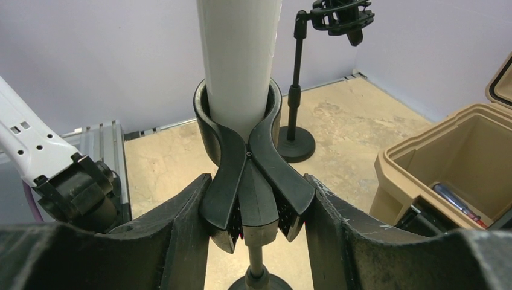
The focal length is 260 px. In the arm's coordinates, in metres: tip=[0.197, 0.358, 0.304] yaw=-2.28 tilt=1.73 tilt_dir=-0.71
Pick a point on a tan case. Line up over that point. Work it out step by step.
Tan case: pixel (457, 154)
Going straight down, the gripper lands at: (257, 195)
Gap right in the image ≈ 0.334 m
Gap up in the image ≈ 0.243 m
Image right, in the arm's axes = (cos(yaw), sin(yaw)) = (cos(-2.28), sin(-2.28)) = (-0.651, -0.759)
Image up, in the arm's axes = (-sin(yaw), cos(yaw)) = (0.759, -0.651)
Move = gap right × image right + gap up × image up = 0.334 × (-0.651, -0.759) + 0.243 × (0.759, -0.651) = (-0.033, -0.412) m
Target = tip + move = (0.197, 0.358) + (-0.033, -0.412) = (0.164, -0.054) m
Distance to move = √((-0.033)² + (-0.412)²) = 0.413 m
Lined up before moving (within 0.02 m)? 0.413 ≥ 0.02, so no
